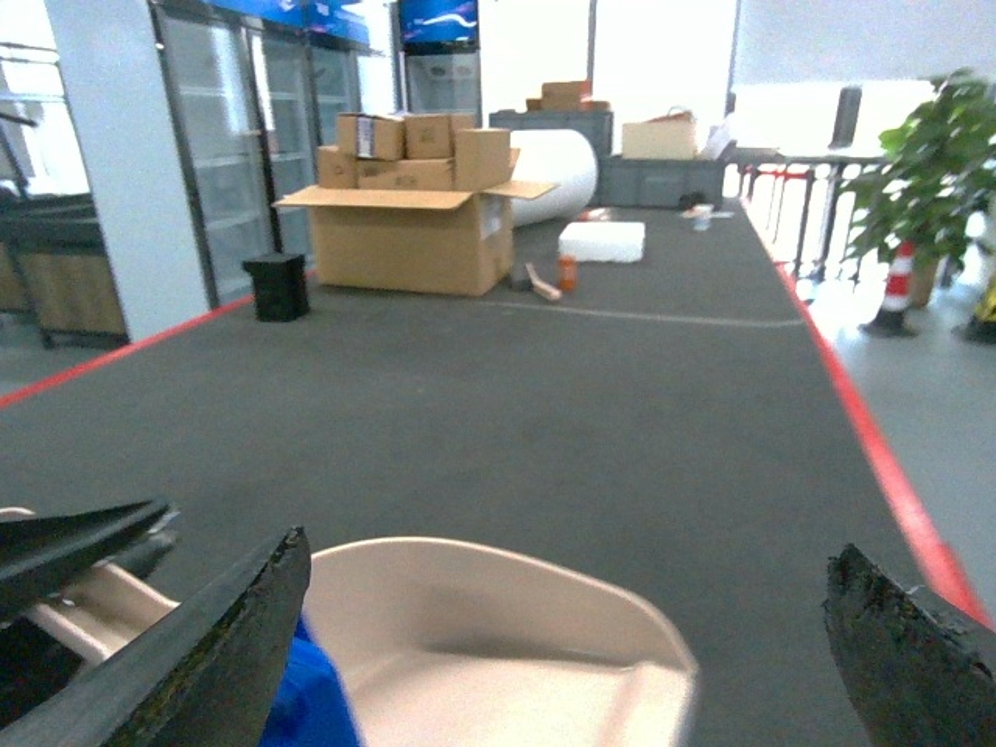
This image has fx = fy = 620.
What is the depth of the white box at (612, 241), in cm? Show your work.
Real span ≈ 25.0 cm
Edge pixels: (559, 240), (643, 243)
Span in pixels = sqrt((643 - 559)^2 + (243 - 240)^2) = 84 px
Distance from the camera = focal length * real span / span in pixels = 620 * 25.0 / 84 = 184.5 cm
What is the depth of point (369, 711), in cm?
25.9
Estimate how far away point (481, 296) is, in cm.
153.8
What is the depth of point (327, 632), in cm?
26.3
